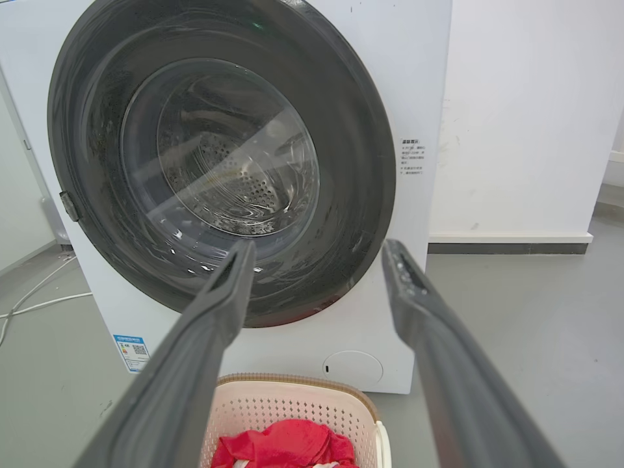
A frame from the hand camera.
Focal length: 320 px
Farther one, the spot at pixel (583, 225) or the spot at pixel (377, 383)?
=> The spot at pixel (583, 225).
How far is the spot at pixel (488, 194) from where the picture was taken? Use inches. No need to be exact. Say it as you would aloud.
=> Forty inches.
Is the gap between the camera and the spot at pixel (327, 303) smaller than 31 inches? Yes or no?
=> Yes.
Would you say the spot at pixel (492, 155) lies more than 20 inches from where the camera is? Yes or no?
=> Yes.
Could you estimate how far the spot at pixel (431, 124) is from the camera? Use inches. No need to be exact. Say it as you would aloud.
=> Sixteen inches.
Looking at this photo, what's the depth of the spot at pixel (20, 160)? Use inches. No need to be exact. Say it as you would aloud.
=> Forty-five inches.
